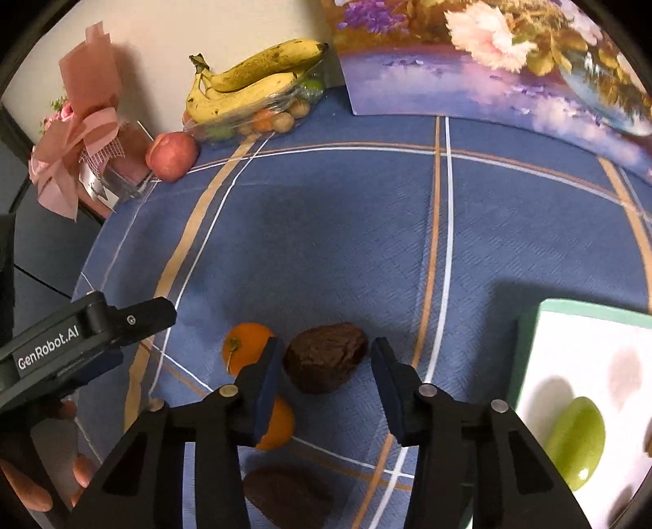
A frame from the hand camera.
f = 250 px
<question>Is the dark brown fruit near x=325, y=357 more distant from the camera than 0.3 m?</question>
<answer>Nope.</answer>
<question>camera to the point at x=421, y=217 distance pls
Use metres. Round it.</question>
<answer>0.15 m.</answer>
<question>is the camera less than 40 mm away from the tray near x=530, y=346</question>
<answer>Nope.</answer>
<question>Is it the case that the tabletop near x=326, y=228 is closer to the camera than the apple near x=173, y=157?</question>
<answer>Yep.</answer>
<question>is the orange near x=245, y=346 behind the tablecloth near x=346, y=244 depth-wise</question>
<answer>Nope.</answer>
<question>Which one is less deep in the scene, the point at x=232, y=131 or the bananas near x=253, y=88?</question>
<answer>The bananas near x=253, y=88.</answer>
